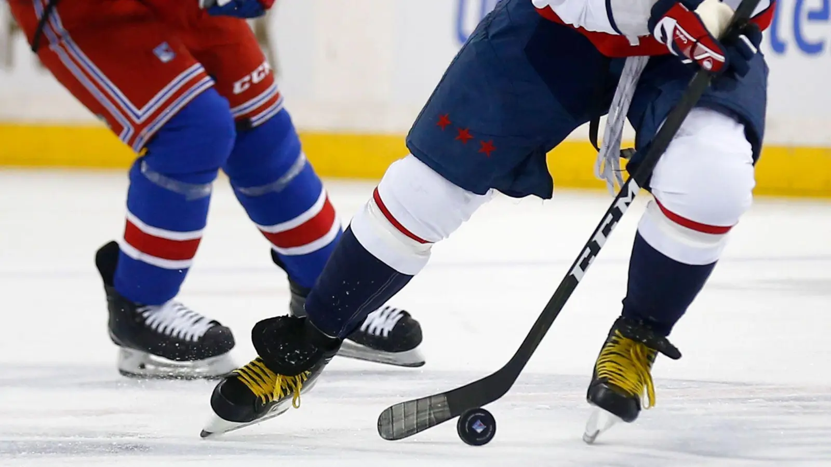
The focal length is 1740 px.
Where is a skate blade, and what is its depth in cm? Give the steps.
Location: (171, 367)
Edge pixels: (118, 364), (235, 369)
Size in the image = sqrt((235 - 118)**2 + (369 - 364)**2) = 117 px
True size ~ 26.3 cm
Distance from the camera = focal length * true size / size in the image = 1740 * 26.3 / 117 = 391.1 cm
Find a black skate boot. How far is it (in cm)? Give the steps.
Location: (372, 333)
Edge pixels: (271, 257), (422, 355)
Size in the image = sqrt((422 - 271)**2 + (355 - 257)**2) = 180 px
True size ~ 41.3 cm
Distance from the camera = focal length * true size / size in the image = 1740 * 41.3 / 180 = 399.2 cm
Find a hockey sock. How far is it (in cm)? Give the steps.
Location: (171, 200)
Edge pixels: (136, 302), (211, 89)
Size in the image = sqrt((211 - 136)**2 + (302 - 89)**2) = 226 px
True size ~ 49.8 cm
Distance from the camera = focal length * true size / size in the image = 1740 * 49.8 / 226 = 383.4 cm
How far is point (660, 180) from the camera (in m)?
3.156
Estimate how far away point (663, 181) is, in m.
3.147
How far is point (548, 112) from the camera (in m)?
3.270
